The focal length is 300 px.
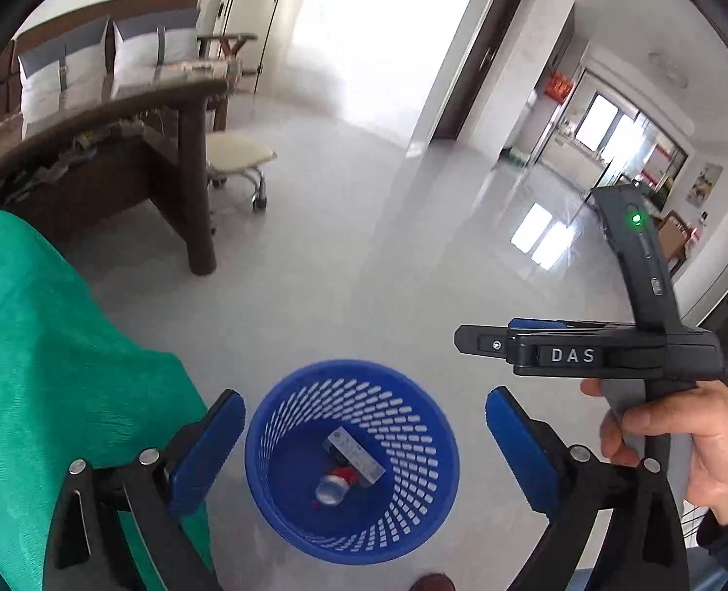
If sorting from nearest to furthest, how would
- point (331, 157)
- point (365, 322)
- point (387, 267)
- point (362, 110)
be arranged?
point (365, 322)
point (387, 267)
point (331, 157)
point (362, 110)

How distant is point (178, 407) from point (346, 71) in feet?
7.823

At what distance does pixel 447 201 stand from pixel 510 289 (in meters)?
0.614

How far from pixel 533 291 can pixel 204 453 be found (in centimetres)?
133.7

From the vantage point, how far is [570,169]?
145.57 inches

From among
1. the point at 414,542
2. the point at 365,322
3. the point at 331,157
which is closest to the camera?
the point at 414,542

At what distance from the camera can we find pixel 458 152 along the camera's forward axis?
2376 mm

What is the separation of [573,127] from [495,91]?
2.642 m

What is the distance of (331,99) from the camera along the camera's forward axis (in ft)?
6.456

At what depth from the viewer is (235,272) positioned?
28.51 inches

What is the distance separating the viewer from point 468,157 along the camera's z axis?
239.5 cm

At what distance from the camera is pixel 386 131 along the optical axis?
1905mm

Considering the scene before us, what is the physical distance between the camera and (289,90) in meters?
2.091

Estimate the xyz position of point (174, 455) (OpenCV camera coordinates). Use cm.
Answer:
(-5.4, 4.4, 6.3)

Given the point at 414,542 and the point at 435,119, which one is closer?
the point at 414,542

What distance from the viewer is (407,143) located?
1.879 meters

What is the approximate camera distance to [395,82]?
1.664 metres

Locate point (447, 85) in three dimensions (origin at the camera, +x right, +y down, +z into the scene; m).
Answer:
(0.579, -1.496, 1.675)

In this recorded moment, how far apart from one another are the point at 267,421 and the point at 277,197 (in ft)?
2.929

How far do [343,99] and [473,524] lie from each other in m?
2.476

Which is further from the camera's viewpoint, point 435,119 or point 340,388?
point 435,119

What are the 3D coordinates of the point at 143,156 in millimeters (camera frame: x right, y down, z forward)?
(-598, -388, 586)

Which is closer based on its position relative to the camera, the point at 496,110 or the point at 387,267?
the point at 387,267
